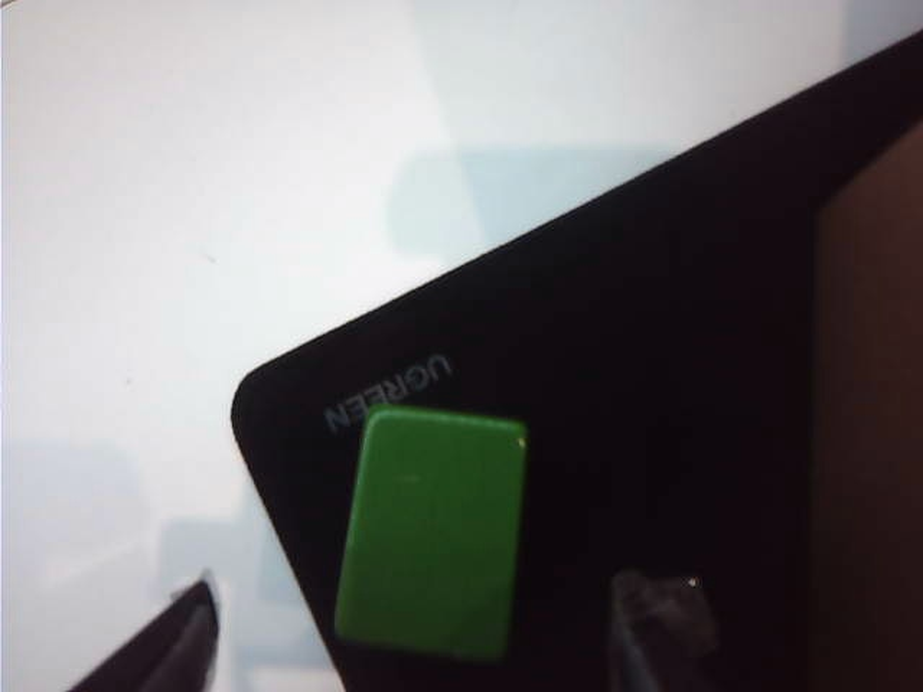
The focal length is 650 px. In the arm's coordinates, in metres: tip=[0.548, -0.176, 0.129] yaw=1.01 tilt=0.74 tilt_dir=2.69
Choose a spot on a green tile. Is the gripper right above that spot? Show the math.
Green tile: pixel (427, 575)
Where the gripper would land: (438, 584)
Offset right in the image ≈ -0.002 m
Offset up in the image ≈ 0.002 m
Image right, in the arm's axes = (cos(yaw), sin(yaw)) = (cos(1.01), sin(1.01)) = (0.532, 0.847)
Image up, in the arm's axes = (-sin(yaw), cos(yaw)) = (-0.847, 0.532)
Move = offset right × image right + offset up × image up = -0.002 × (0.532, 0.847) + 0.002 × (-0.847, 0.532) = (-0.003, -0.001) m
Target = tip + move = (0.548, -0.176) + (-0.003, -0.001) = (0.545, -0.177) m
Distance to move = √((-0.003)² + (-0.001)²) = 0.003 m
Lined up (within 0.02 m)? 0.003 < 0.02, so yes
